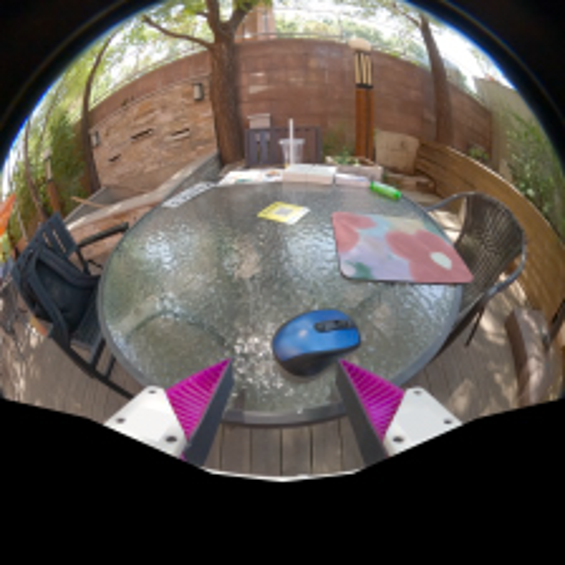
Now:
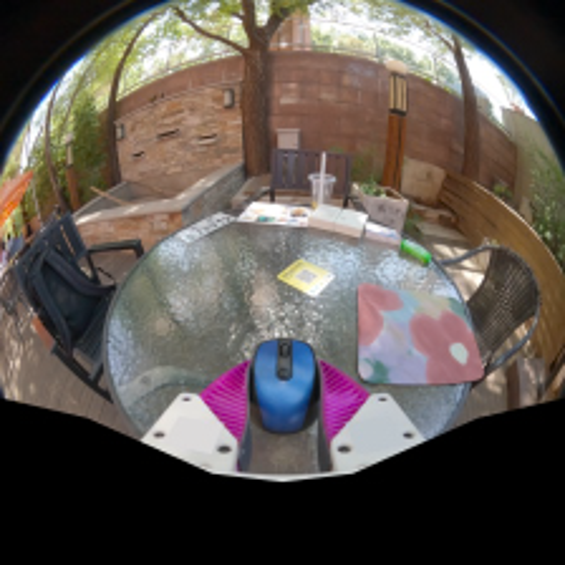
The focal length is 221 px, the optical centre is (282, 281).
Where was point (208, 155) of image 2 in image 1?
[182, 149]
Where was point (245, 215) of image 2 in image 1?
[224, 181]
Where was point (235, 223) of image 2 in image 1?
[215, 188]
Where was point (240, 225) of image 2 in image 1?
[220, 189]
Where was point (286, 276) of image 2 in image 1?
[265, 213]
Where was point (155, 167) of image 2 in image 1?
[132, 168]
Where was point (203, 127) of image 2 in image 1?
[175, 122]
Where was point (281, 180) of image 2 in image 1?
[255, 158]
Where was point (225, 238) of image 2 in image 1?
[207, 200]
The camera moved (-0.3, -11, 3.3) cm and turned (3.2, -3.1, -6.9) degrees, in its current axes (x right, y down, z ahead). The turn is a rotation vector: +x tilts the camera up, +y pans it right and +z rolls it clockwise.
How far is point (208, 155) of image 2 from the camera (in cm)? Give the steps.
In image 1: (182, 149)
Lens distortion: too large to triangulate
Estimated depth ≈ 284.6 cm
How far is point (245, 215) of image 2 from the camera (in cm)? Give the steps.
In image 1: (224, 181)
Lens distortion: too large to triangulate
Estimated depth ≈ 65.5 cm
